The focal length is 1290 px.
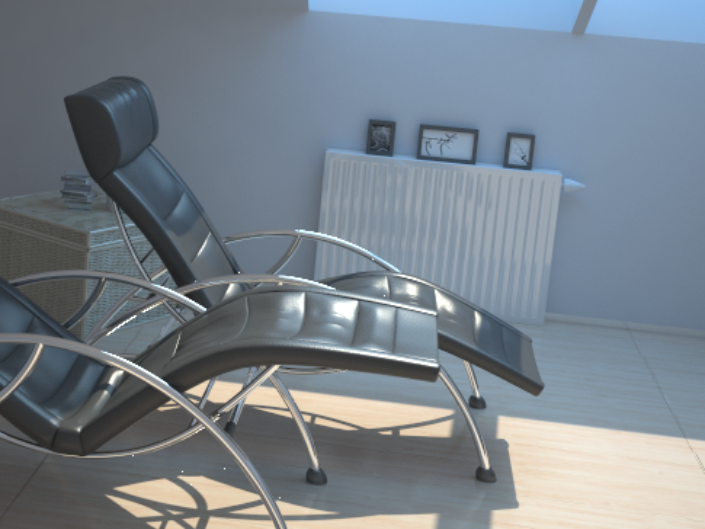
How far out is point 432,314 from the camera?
429 cm

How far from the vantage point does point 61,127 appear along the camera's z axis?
22.3ft

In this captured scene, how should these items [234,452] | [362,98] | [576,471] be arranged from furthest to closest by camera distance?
[362,98] → [576,471] → [234,452]

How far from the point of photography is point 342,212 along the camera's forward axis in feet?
22.0

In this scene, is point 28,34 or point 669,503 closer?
point 669,503

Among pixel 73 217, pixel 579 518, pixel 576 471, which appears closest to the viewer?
pixel 579 518

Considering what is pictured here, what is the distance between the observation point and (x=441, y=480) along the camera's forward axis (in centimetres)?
473

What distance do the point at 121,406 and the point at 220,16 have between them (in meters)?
3.30

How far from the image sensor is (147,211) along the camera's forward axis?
15.3ft

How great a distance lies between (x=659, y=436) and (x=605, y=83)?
6.57 feet

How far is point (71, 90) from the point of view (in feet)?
22.2

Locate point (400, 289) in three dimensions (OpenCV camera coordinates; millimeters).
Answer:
(187, 99, 5180)

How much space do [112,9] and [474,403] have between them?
284 centimetres

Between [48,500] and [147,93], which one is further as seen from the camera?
[147,93]

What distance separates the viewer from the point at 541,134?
668 centimetres

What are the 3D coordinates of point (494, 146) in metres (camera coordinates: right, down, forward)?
(0.73, -0.61, 6.71)

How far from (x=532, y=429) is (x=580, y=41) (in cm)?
221

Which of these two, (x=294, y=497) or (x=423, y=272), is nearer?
(x=294, y=497)

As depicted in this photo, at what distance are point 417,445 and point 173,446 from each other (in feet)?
3.10

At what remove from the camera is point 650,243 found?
679 cm

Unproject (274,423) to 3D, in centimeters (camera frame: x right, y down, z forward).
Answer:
(-31, 62, 508)

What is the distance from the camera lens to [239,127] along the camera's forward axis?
22.2 ft

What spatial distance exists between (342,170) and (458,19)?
0.97m
